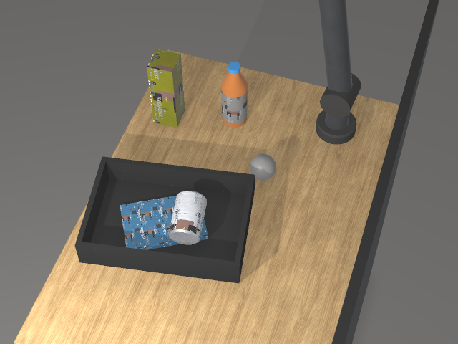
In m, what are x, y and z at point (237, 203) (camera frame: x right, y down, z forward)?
(0.022, 0.077, 2.088)

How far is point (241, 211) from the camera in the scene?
2074mm

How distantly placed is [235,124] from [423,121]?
1.438 meters

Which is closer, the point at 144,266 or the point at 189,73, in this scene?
the point at 144,266

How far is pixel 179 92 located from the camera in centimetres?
218.1

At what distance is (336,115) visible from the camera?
2118 mm

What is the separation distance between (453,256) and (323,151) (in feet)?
3.604

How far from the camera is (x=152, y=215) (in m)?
2.055

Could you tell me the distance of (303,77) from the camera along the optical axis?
3585 mm

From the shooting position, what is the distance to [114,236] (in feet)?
6.671

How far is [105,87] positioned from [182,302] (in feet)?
5.921

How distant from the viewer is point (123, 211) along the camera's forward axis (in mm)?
2062

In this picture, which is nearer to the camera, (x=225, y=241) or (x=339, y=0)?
(x=339, y=0)

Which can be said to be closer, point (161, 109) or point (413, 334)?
point (161, 109)

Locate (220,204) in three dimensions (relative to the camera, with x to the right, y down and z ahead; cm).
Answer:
(-2.2, 8.0, 208.6)

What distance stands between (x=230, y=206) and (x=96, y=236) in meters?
0.333

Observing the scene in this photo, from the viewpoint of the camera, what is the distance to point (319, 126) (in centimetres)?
219.1

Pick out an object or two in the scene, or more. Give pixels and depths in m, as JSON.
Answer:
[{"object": "bottle", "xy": [234, 97], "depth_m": 2.140}, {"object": "can", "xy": [187, 217], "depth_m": 1.964}]
